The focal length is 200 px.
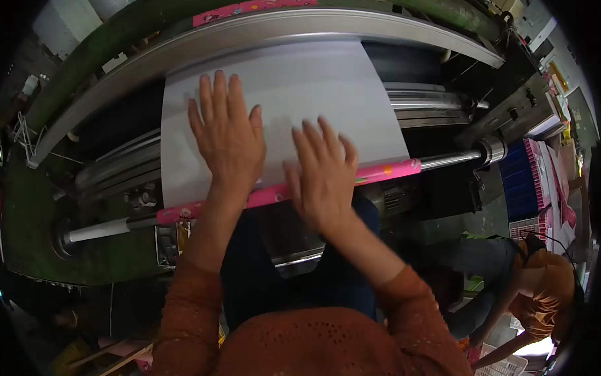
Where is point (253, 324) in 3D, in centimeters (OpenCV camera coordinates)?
(-6.3, 18.6, 22.6)

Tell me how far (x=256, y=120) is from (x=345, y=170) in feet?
0.419

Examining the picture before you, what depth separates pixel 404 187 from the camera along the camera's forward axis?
2.587 feet

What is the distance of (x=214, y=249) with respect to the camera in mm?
241

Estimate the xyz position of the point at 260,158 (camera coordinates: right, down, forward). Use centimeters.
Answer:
(-5.0, -3.7, 25.4)

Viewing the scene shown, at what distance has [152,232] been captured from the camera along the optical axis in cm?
73.6

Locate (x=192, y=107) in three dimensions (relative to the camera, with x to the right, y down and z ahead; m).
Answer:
(-0.138, -0.105, 0.221)

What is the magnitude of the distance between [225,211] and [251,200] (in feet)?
0.188

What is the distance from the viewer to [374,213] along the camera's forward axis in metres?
0.529

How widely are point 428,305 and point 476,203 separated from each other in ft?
1.536

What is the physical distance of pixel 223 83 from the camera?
8.57 inches

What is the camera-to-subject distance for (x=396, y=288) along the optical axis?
0.260 metres

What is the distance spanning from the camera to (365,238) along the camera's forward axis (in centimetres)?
27.3

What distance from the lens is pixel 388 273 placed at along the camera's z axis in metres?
0.267

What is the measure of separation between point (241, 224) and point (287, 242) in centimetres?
56.7

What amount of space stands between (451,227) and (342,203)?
4.558 ft

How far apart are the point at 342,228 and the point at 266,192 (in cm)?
12.1

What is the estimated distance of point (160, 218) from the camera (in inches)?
11.01
